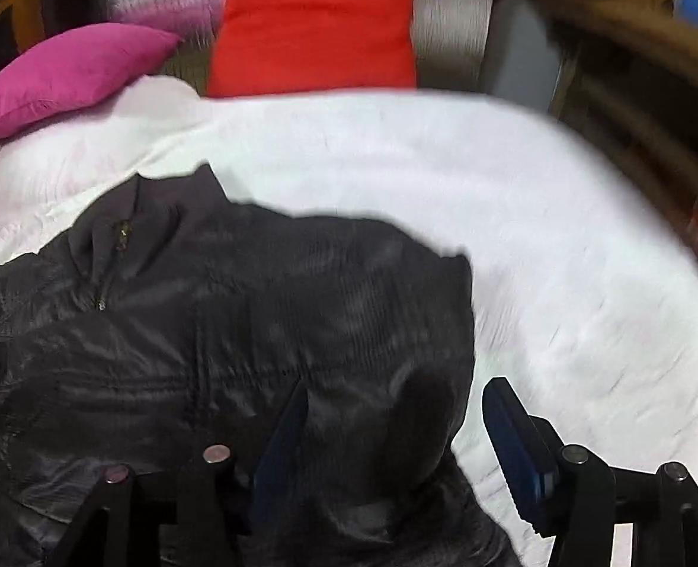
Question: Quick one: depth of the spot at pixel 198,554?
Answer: Around 0.046 meters.

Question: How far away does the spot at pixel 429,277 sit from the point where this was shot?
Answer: Around 0.207 meters.

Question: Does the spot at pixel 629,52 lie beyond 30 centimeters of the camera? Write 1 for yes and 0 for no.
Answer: 1

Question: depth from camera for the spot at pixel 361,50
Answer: Around 0.576 meters.

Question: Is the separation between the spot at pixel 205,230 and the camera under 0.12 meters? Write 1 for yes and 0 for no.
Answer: 0

